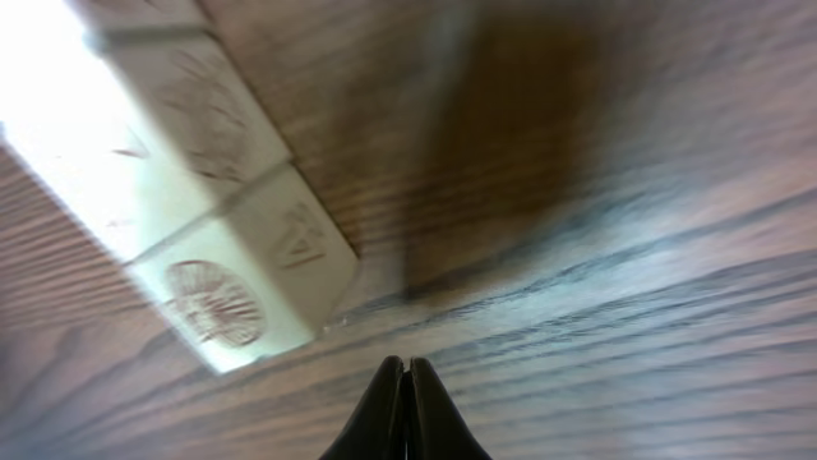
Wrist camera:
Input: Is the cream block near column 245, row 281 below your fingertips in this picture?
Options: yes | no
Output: no
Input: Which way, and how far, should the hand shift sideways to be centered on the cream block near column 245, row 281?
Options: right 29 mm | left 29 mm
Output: left 29 mm
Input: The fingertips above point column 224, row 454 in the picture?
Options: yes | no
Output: yes
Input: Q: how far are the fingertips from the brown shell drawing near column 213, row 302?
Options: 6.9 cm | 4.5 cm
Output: 4.5 cm
